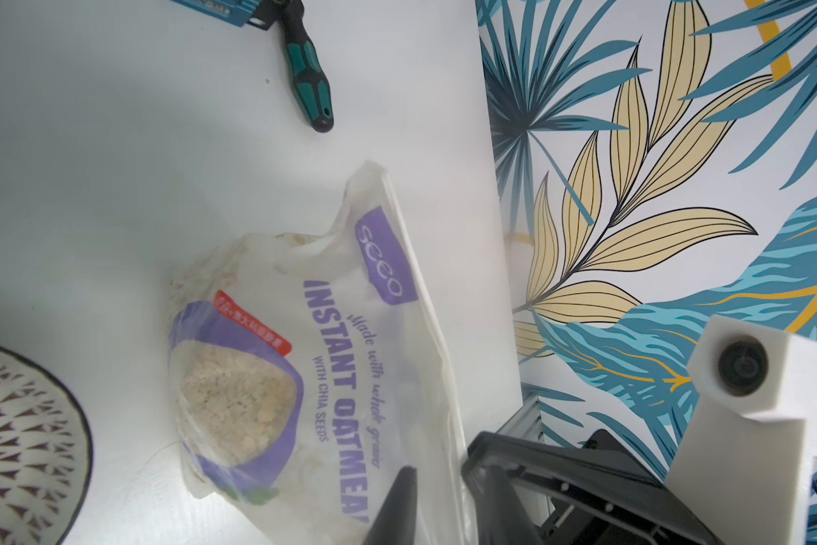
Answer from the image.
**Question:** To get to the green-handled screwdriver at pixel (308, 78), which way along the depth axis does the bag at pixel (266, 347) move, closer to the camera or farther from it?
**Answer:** Farther.

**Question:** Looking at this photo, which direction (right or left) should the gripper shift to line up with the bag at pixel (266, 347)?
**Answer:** Left.

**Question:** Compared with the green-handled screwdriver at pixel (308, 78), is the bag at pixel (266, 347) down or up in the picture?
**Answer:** Down.

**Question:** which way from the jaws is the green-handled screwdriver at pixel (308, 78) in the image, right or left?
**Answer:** Left.

